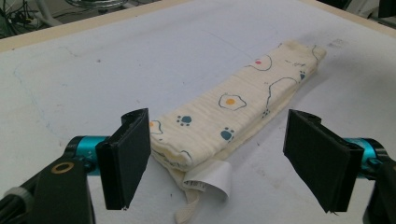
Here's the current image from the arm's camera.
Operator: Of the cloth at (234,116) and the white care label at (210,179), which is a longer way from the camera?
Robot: My answer is the cloth.
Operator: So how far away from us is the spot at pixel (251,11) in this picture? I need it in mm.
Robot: 458 mm, roughly.
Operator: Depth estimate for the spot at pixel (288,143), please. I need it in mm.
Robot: About 102 mm.
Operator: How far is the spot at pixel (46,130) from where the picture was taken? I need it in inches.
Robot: It's roughly 8.1 in from the lens.
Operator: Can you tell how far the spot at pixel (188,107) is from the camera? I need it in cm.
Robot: Roughly 21.9 cm from the viewpoint.
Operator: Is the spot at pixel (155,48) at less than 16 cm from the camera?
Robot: no
